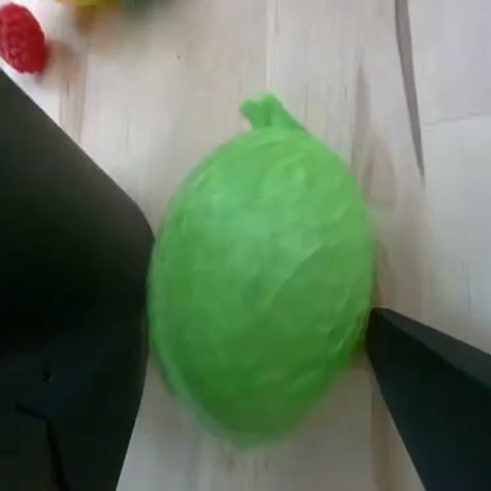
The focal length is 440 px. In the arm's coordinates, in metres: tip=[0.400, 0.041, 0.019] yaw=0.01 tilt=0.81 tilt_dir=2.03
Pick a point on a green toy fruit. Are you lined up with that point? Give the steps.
Green toy fruit: pixel (257, 278)
Going straight down, the gripper lands at: (261, 326)
Error right in the image ≈ 0.007 m
Error up in the image ≈ 0.006 m
Image right, in the arm's axes = (cos(yaw), sin(yaw)) = (cos(0.01), sin(0.01)) = (1.000, 0.010)
Image up, in the arm's axes = (-sin(yaw), cos(yaw)) = (-0.010, 1.000)
Move = error right * image right + error up * image up = 0.007 * (1.000, 0.010) + 0.006 * (-0.010, 1.000) = (0.007, 0.006) m
New position = tip + move = (0.400, 0.041) + (0.007, 0.006) = (0.407, 0.047) m
Distance to move = sqrt(0.007^2 + 0.006^2) = 0.009 m
Lined up (within 0.02 m)? 0.009 < 0.02, so yes
